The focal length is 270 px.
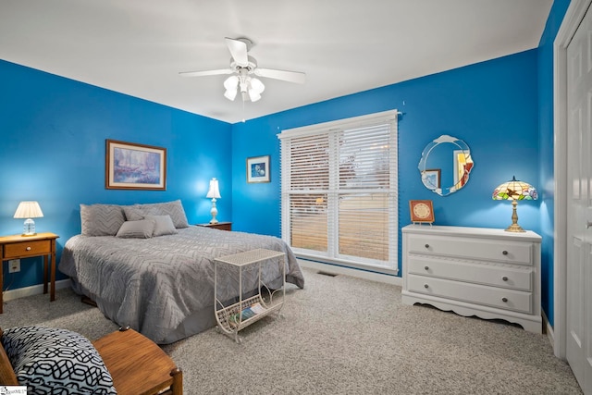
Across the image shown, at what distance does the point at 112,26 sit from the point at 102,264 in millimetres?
2010

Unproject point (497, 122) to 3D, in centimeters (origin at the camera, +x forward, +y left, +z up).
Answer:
(282, -207, 77)

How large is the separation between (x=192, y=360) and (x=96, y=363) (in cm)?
116

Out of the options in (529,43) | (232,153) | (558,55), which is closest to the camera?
(558,55)

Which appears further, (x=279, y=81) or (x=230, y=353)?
(x=279, y=81)

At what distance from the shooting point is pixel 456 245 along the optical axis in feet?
8.51

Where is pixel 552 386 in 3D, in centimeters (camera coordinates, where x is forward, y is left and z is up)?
(162, -152, -112)

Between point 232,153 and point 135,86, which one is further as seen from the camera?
point 232,153

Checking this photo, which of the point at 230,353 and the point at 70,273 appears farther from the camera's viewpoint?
the point at 70,273

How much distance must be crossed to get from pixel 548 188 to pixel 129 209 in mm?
4375

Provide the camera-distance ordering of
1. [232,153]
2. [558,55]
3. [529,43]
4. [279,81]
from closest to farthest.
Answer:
[558,55], [529,43], [279,81], [232,153]

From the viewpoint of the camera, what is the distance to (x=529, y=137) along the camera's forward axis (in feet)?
8.75

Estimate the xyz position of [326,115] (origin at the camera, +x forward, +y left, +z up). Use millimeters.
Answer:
(4082, -461, 1225)

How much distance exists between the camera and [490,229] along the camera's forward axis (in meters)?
2.71

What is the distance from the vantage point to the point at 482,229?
107 inches

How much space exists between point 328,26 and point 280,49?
54 centimetres

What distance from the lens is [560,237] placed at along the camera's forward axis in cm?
188

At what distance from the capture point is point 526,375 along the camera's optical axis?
5.66 ft

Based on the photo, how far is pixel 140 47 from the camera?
8.55ft

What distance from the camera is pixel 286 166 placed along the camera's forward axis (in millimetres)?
4539

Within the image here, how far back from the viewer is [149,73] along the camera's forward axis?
124 inches

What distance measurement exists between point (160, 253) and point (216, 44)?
196 centimetres

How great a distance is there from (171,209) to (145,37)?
225cm
